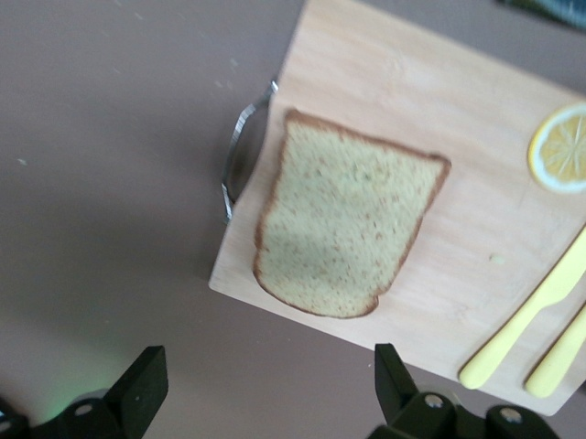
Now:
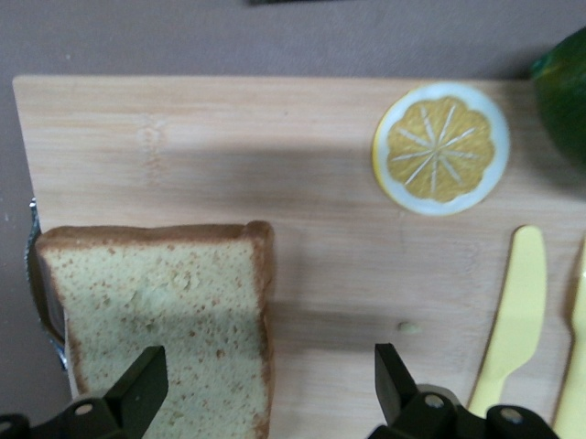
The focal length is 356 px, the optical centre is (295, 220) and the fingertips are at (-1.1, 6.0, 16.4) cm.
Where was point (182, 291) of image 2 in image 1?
[377, 184]
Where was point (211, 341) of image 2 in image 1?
[378, 226]
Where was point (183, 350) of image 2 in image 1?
[354, 227]
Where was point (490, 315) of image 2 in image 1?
[549, 266]
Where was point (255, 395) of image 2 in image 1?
[386, 273]
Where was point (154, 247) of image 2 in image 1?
[373, 146]
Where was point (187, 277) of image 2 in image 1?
[386, 176]
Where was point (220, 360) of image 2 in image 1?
[376, 241]
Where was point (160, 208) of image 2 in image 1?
[373, 120]
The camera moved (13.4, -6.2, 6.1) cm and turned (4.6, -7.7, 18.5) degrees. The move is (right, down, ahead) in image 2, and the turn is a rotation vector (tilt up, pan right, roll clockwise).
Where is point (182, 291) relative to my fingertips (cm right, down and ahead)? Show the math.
Match in image 1: (377, 184)
Lens distortion: small
Without the rotation = (377, 184) rotated by (-4.6, 7.7, -18.5) degrees = (416, 179)
Parallax in x = 416 - 182 = 234 px
Pixels from centre = 416 - 295 = 121 px
Depth = (focal length * move right - pixels from centre * move ahead) / parallax = (356 * 13.4 - 121 * 6.1) / 234 = (4770.4 - 738.1) / 234 = 4032.3 / 234 = 17.2 cm
Right of the camera = (x - centre x) * depth / focal length = (182 - 295) * 17.2 / 356 = -5.5 cm
Down from the camera = (y - centre y) * depth / focal length = (291 - 220) * 17.2 / 356 = 3.4 cm
From the fingertips = (right, down, depth) - fingertips = (-5.5, 3.4, 17.2) - (-1.1, 6.0, 16.4) = (-4.4, -2.6, 0.8) cm
If I closed now, would that point be between the fingertips? no
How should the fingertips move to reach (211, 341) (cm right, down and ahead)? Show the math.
Match in image 1: (378, 226)
Lens distortion: small
Without the rotation = (378, 226) rotated by (-4.6, 7.7, -18.5) degrees = (432, 219)
Parallax in x = 432 - 211 = 221 px
Pixels from centre = 432 - 295 = 137 px
Depth = (focal length * move right - pixels from centre * move ahead) / parallax = (356 * 13.4 - 137 * 6.1) / 221 = (4770.4 - 835.7) / 221 = 3934.7 / 221 = 17.8 cm
Right of the camera = (x - centre x) * depth / focal length = (211 - 295) * 17.8 / 356 = -4.2 cm
Down from the camera = (y - centre y) * depth / focal length = (341 - 220) * 17.8 / 356 = 6.1 cm
From the fingertips = (right, down, depth) - fingertips = (-4.2, 6.1, 17.8) - (-1.1, 6.0, 16.4) = (-3.1, 0.1, 1.4) cm
If I closed now, would that point be between the fingertips? maybe
